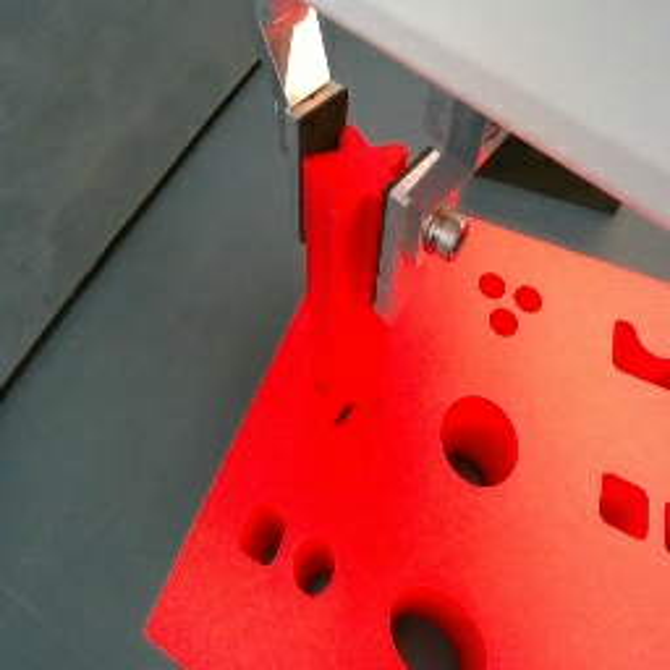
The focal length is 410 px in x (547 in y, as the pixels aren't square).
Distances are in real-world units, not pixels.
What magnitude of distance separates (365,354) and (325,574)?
92 mm

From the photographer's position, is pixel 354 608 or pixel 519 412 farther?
pixel 519 412

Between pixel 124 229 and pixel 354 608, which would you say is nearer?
pixel 354 608

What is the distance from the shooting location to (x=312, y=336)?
172 mm

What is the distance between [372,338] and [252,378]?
12.7 centimetres

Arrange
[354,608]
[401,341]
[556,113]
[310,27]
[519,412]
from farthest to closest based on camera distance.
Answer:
1. [401,341]
2. [519,412]
3. [354,608]
4. [310,27]
5. [556,113]

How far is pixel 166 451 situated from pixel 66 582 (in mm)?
71

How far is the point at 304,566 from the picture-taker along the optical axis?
18.8cm

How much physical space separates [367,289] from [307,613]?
10.0cm

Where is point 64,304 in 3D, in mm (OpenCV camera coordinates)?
(-203, -19, 313)

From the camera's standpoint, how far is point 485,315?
22.4 cm

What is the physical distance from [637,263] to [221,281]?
309 mm

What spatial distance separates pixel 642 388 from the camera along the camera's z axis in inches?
7.81

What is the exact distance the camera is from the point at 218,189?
364 mm

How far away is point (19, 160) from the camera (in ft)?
0.972

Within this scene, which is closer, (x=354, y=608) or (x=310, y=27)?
(x=310, y=27)

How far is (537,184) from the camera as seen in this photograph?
1.093 ft

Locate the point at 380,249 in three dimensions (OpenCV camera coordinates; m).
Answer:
(0.016, -0.020, 0.125)

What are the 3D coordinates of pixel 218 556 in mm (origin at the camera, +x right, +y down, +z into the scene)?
(-47, 71, 177)

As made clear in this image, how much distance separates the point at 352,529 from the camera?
0.178 metres

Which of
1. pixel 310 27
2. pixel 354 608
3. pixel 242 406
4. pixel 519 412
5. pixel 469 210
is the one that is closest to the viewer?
pixel 310 27

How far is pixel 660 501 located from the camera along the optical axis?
0.174 metres

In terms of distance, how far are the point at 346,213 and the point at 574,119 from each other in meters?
0.071
